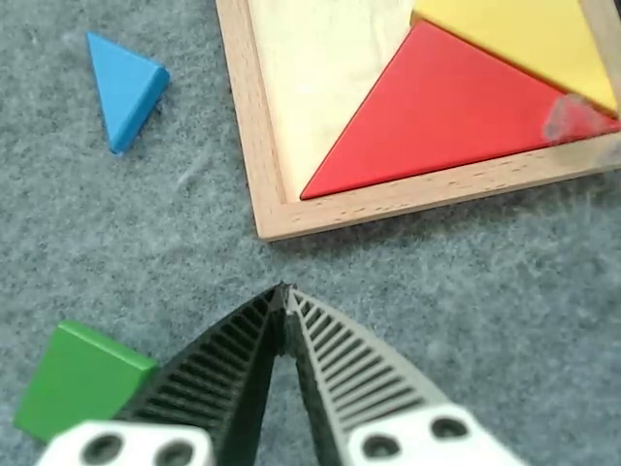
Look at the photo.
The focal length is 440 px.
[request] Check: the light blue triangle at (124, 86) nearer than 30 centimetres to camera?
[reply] Yes.
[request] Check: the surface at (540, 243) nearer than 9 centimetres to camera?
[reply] No.
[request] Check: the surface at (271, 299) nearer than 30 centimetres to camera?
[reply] Yes.
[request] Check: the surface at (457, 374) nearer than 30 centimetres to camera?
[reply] Yes.
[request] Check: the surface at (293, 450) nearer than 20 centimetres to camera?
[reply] Yes.
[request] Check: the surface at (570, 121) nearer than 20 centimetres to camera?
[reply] Yes.
